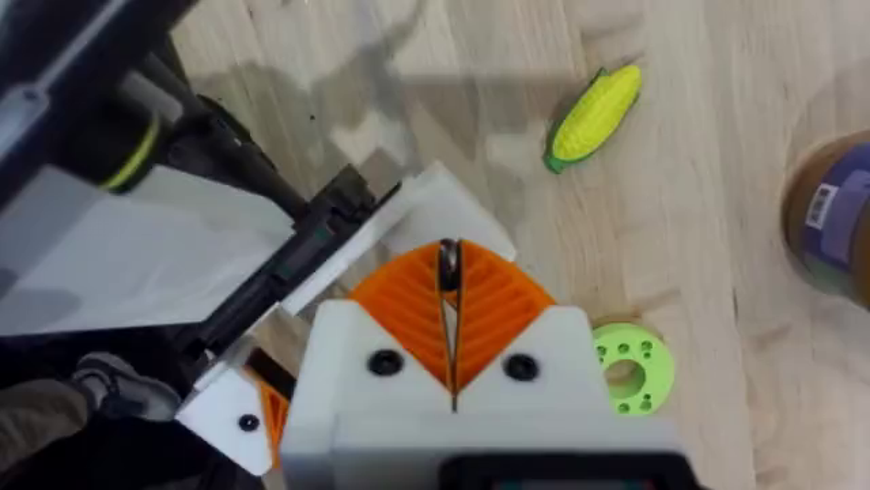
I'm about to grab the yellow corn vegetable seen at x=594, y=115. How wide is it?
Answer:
3.5 cm
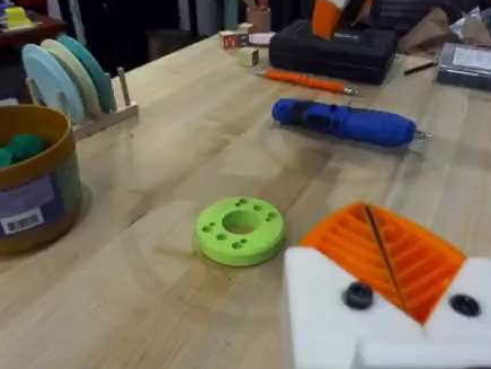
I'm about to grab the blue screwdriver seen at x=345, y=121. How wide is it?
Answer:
4.6 cm
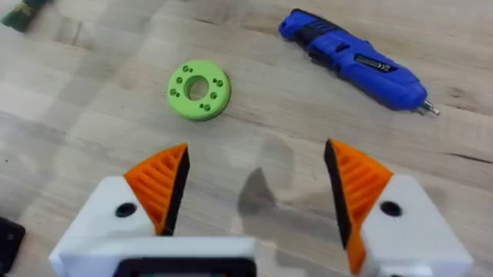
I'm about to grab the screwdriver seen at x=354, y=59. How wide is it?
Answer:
5.1 cm
